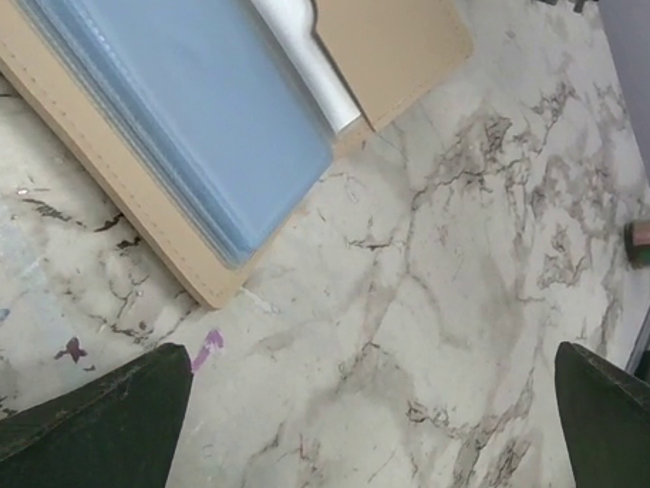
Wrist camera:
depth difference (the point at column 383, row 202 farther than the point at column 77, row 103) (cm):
9.9
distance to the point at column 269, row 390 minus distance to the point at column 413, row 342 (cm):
-5.9
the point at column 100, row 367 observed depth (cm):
15.4
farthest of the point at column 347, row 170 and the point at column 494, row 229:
point at column 494, row 229
